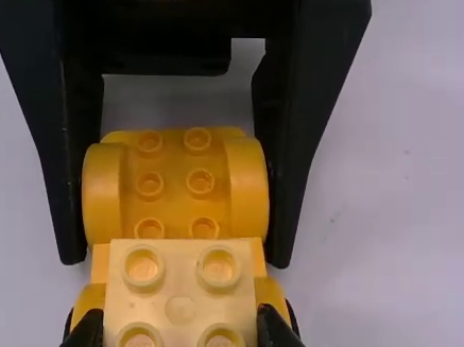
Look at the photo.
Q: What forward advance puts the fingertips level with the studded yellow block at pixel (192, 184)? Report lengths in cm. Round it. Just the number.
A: 4
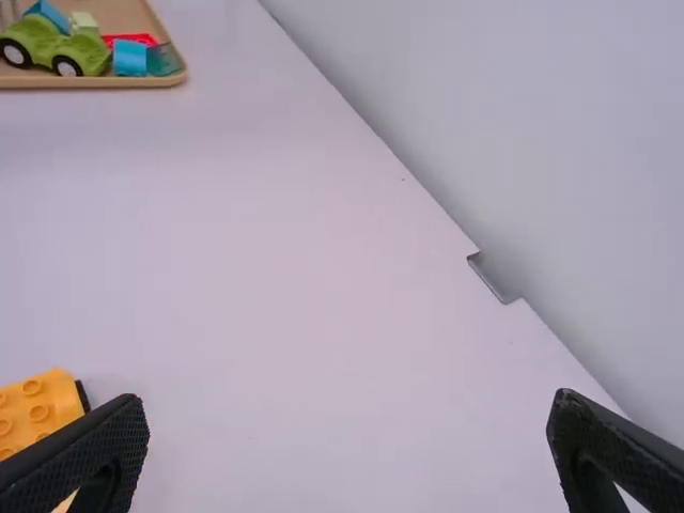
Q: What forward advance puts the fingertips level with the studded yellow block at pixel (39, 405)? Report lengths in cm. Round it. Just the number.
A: 9
